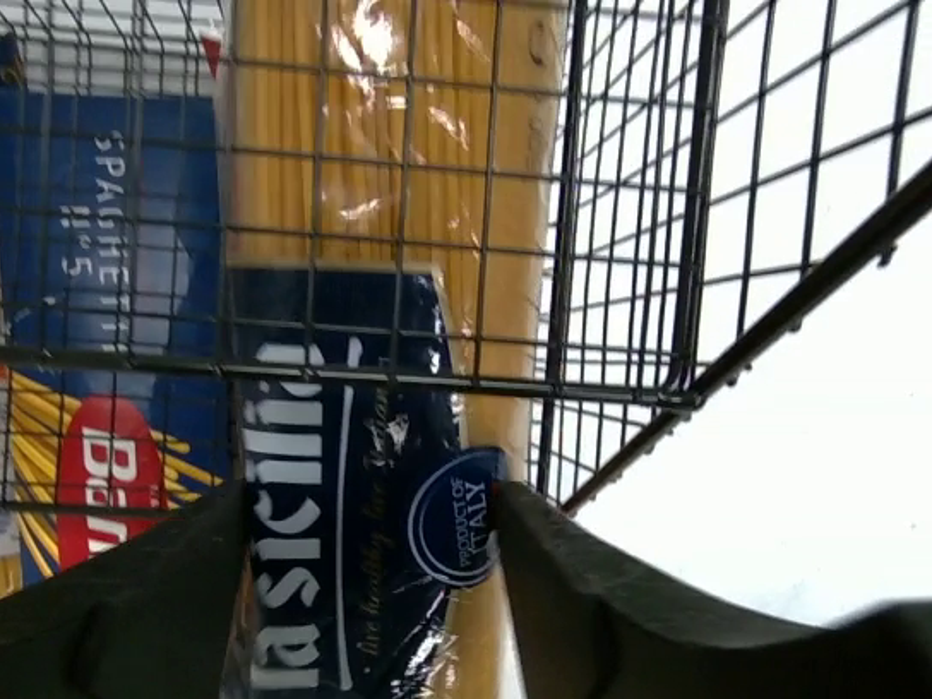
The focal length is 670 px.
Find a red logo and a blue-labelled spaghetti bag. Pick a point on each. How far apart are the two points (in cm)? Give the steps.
Red logo: pixel (110, 463), depth ~ 20.1 cm
Blue-labelled spaghetti bag: pixel (369, 514), depth ~ 14.2 cm
Difference across the image ~ 8.0 cm
Depth difference = 20.1 - 14.2 = 5.9 cm
Straight-line distance = sqrt(difference across the image**2 + depth difference**2) = sqrt(8.0**2 + 5.9**2) = 9.9 cm
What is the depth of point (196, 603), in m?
0.11
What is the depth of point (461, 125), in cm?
13.2
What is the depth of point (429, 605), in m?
0.15
